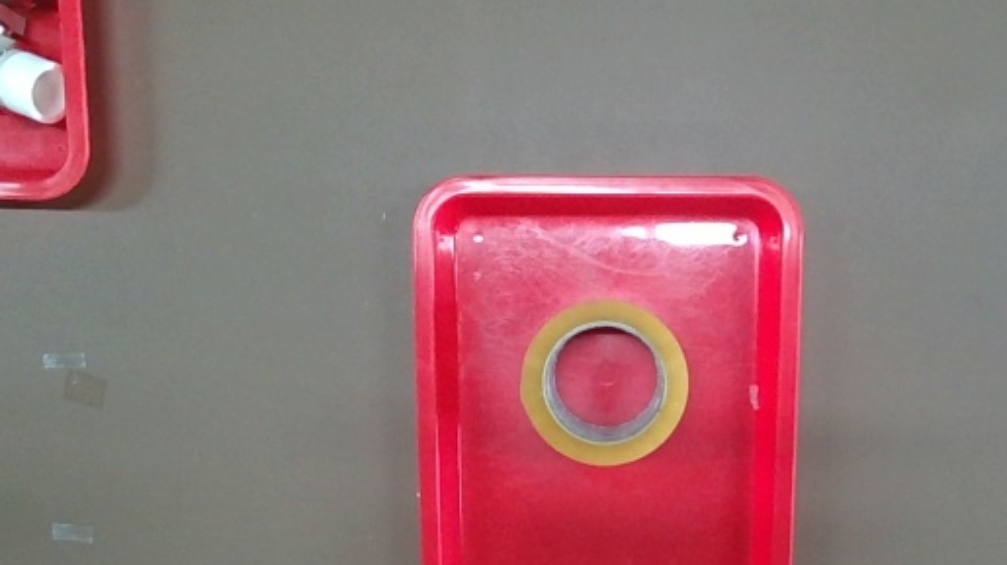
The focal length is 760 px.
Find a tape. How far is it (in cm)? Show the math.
Position in the image: (595, 444)
Endpoints: (521, 384), (687, 384)
Apparent size = 687 − 521 = 166 px
Real size ≈ 11.1 cm
Distance from the camera = focal length × real size / apparent size = 760 × 11.1 / 166 = 50.8 cm
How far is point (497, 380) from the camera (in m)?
0.556
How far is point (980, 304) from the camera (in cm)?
54.7
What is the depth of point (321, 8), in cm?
52.7
